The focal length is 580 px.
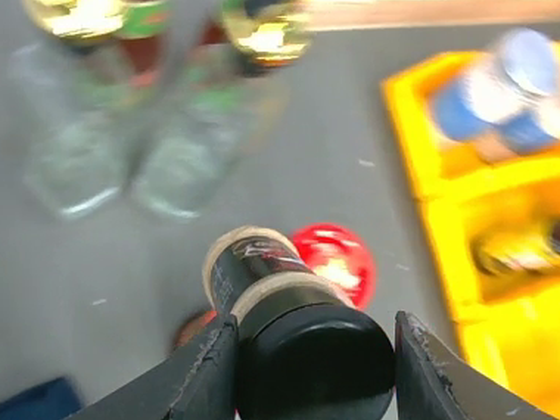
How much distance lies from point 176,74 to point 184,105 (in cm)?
18.2

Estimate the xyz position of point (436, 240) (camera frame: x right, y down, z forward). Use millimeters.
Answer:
(147, 29, 533)

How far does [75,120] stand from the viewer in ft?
1.007

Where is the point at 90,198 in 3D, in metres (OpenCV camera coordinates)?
(-0.146, -0.009, 0.455)

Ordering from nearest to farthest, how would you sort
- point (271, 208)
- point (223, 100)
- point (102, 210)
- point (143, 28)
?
point (223, 100), point (143, 28), point (102, 210), point (271, 208)

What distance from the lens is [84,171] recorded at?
1.430 feet

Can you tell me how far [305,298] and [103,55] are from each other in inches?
6.63

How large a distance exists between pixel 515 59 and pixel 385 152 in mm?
158

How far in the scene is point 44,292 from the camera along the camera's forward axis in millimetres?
442

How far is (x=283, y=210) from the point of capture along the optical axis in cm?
52.4

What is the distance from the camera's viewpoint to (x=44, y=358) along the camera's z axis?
430mm

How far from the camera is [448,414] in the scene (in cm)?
8.0

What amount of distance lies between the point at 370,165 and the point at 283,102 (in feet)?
0.341

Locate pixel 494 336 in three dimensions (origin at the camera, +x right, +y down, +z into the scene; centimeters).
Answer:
(21.7, 12.8, 56.2)

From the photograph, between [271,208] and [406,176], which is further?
[406,176]

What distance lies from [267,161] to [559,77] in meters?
0.258

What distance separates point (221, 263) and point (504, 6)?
0.561m

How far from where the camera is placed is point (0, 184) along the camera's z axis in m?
0.451

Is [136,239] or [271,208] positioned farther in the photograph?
[271,208]

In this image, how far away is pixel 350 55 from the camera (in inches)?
23.27

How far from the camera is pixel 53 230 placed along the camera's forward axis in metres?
0.455

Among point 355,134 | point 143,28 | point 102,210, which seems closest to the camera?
point 143,28
